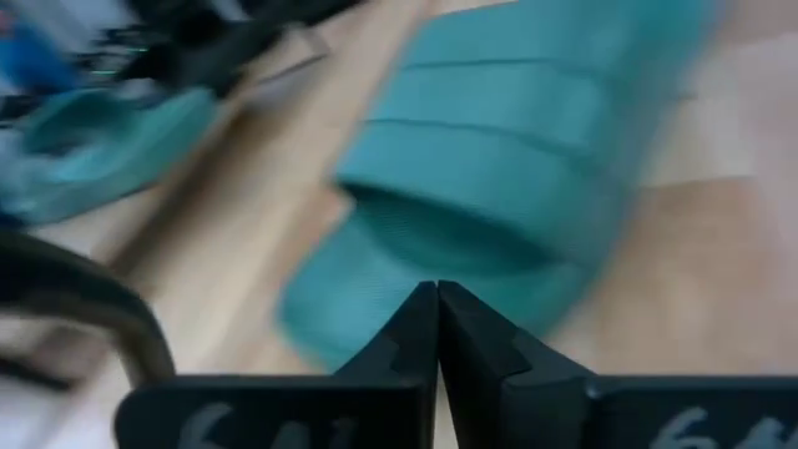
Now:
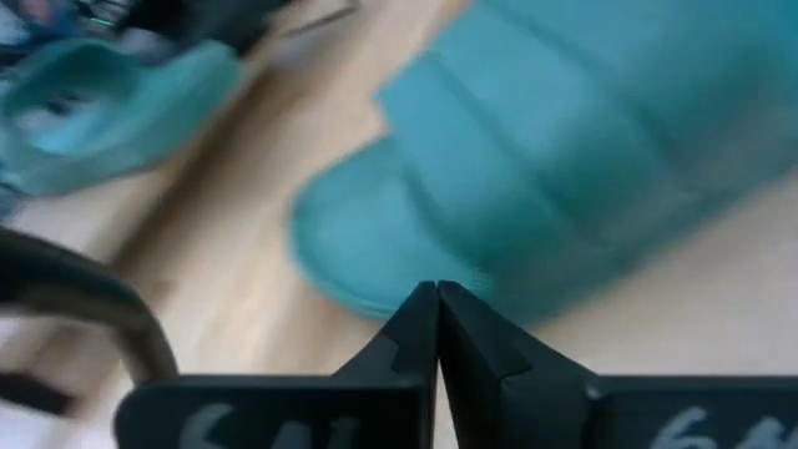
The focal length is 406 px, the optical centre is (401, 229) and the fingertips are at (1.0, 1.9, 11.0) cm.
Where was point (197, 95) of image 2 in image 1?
[183, 130]
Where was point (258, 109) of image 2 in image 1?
[243, 141]
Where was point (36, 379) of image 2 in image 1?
[38, 370]
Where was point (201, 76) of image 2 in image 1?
[185, 115]
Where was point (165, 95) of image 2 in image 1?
[155, 131]
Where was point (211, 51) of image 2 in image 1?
[194, 95]
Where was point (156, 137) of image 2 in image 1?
[149, 164]
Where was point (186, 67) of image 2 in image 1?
[173, 108]
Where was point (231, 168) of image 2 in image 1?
[219, 191]
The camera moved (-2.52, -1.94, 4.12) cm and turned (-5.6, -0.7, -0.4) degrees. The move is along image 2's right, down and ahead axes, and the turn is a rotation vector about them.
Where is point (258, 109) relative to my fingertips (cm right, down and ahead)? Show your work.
Match in image 1: (243, 141)
Lens distortion: small
Corrected for the turn = (243, 141) rotated by (5.6, 0.7, 0.4) degrees = (245, 98)
Shift in x = 245 - 258 = -13 px
Pixels from centre = 245 - 401 = -156 px
Depth = (focal length * move right - pixels from centre * move ahead) / shift = (406 * (-2.52) - (-156) * 4.12) / (-13) = (-1023.12 - (-642.72)) / (-13) = -380.4 / (-13) = 29.3 cm
Right of the camera = (x - centre x) * depth / focal length = (258 - 401) * 29.3 / 406 = -10.3 cm
Down from the camera = (y - centre y) * depth / focal length = (109 - 229) * 29.3 / 406 = -8.7 cm
Offset = (right, down, depth) - fingertips = (-10.3, -8.7, 29.3) - (1.0, 1.9, 11.0) = (-11.3, -10.6, 18.3) cm
Is that point where the fingertips would close? no
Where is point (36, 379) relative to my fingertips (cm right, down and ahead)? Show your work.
Match in image 1: (38, 370)
Lens distortion: small
Corrected for the turn = (38, 370) rotated by (5.6, 0.7, 0.4) degrees = (56, 323)
Shift in y = 323 - 379 = -56 px
Pixels from centre = 323 - 229 = 94 px
Depth = (focal length * move down - pixels from centre * move ahead) / shift = (406 * (-1.94) - 94 * 4.12) / (-56) = (-787.64 - 387.28) / (-56) = -1174.92 / (-56) = 21.0 cm
Right of the camera ~ -19.1 cm
Down from the camera ~ 7.9 cm
Offset = (right, down, depth) - fingertips = (-19.1, 7.9, 21.0) - (1.0, 1.9, 11.0) = (-20.1, 6.0, 10.0) cm
Is that point where the fingertips would close? no
